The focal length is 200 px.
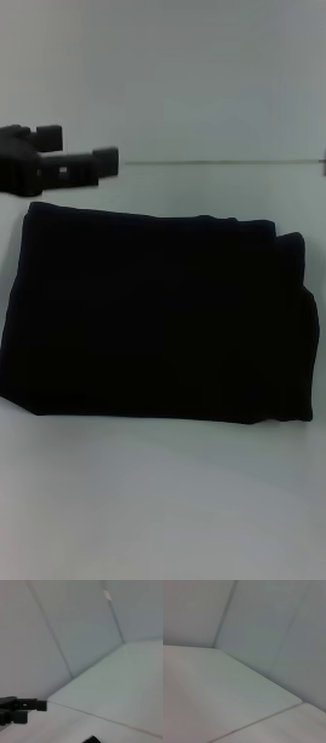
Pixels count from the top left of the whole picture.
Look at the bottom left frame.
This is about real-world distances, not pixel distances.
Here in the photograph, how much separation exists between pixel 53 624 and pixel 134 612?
1.432ft

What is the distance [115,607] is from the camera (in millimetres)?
1120

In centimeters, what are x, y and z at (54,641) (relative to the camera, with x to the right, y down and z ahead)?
(-12.3, -9.1, 92.8)

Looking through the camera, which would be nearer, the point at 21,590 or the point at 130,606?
the point at 21,590

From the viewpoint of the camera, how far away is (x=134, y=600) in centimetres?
103.5

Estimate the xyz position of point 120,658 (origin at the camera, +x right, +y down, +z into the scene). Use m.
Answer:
(0.194, -0.014, 1.020)

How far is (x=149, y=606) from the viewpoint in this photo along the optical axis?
3.271 feet

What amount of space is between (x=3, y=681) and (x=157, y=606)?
76.0 centimetres

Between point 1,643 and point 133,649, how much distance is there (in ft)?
2.103

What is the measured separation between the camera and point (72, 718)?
65.6cm

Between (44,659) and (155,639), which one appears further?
(155,639)

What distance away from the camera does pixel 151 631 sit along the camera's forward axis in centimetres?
104.6

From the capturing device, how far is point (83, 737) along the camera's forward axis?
54.2 centimetres

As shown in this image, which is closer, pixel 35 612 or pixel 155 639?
pixel 35 612

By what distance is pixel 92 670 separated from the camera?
1.005 m

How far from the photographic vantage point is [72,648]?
984mm

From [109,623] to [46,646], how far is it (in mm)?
383
